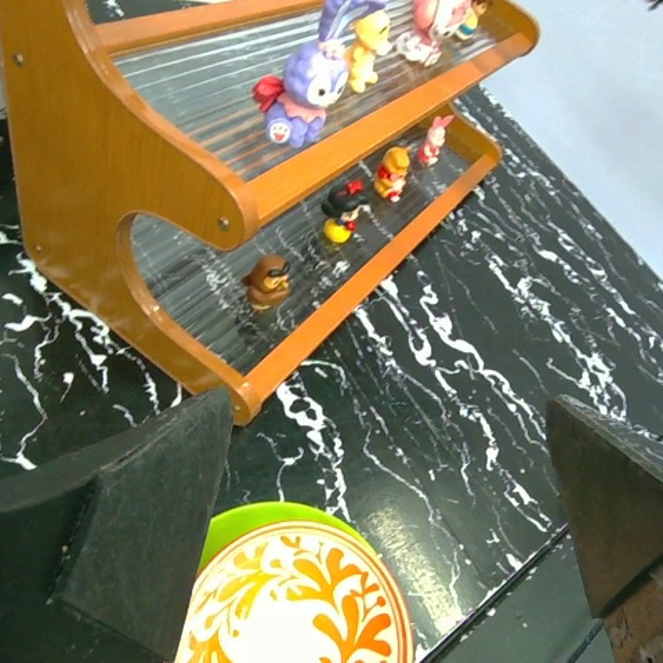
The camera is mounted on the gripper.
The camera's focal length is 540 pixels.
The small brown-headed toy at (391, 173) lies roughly 41.1 cm from the fingertips.
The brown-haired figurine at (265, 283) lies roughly 24.4 cm from the fingertips.
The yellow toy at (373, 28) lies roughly 28.8 cm from the fingertips.
